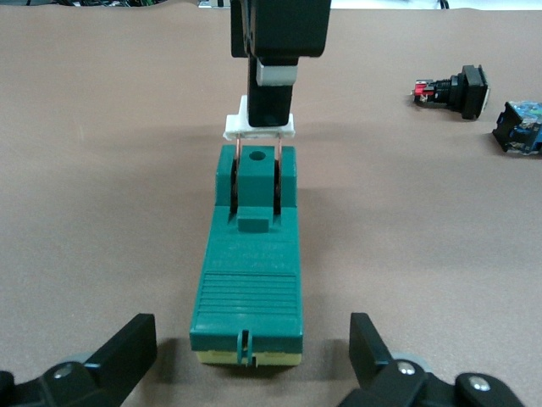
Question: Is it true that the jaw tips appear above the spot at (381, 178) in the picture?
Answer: No.

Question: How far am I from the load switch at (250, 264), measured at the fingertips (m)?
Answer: 0.042m.

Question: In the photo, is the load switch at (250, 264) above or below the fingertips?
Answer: Above.

